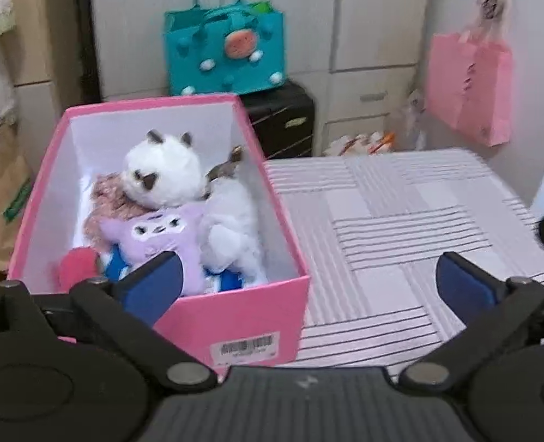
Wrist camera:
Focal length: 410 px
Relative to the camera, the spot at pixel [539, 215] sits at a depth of 94.1 centimeters.
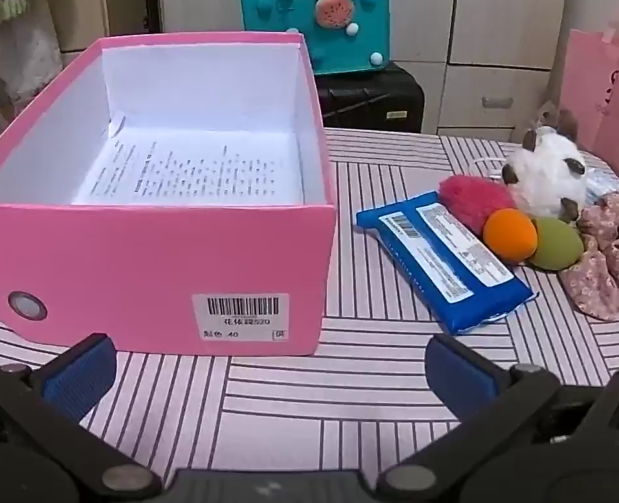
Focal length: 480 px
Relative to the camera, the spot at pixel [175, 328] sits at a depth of 25.9 centimeters.
